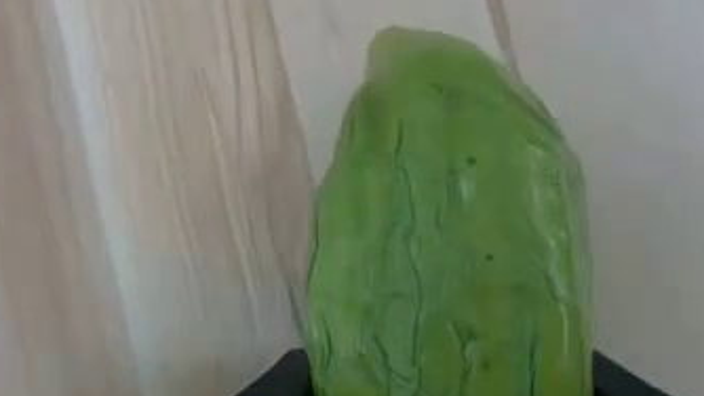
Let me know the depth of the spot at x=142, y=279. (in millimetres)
138 millimetres
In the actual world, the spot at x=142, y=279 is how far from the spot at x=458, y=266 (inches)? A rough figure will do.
3 inches
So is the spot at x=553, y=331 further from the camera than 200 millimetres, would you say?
No
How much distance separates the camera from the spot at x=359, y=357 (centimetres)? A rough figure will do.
8 centimetres
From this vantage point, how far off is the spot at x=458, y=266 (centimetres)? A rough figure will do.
8 centimetres
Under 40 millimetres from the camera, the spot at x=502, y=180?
No
